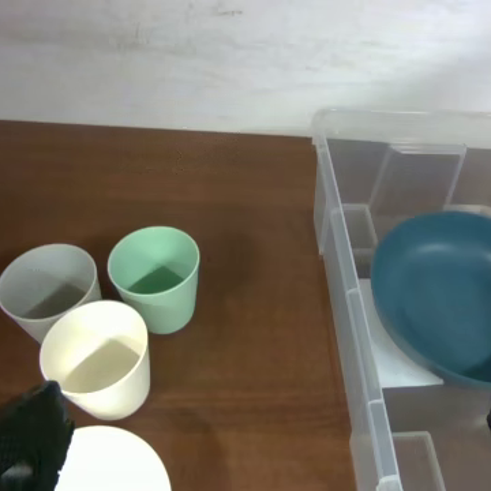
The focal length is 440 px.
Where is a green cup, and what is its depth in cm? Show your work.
Pixel: (154, 257)
Edges: (153, 227), (153, 332)
Size in pixels = 332 − 227 = 105 px
True size ≈ 9.6 cm
Depth = focal length × true size / size in pixels = 440 × 9.6 / 105 = 40.2 cm
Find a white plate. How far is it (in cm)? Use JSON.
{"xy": [112, 461], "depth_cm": 32.6}
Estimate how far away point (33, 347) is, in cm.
40.8
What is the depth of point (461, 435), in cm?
38.5
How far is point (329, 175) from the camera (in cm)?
39.4
